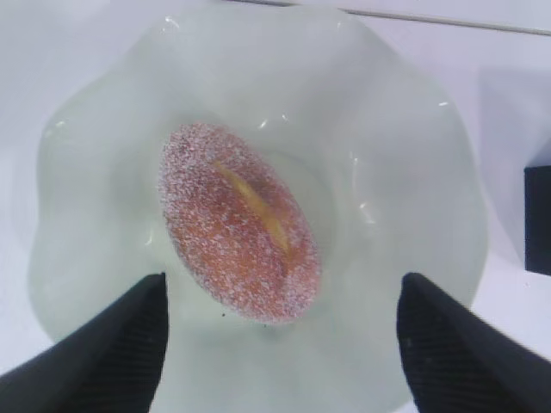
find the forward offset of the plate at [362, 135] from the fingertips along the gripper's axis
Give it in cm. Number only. 13.0
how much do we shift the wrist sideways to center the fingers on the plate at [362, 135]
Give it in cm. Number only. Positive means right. 4.5
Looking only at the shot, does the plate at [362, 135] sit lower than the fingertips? no
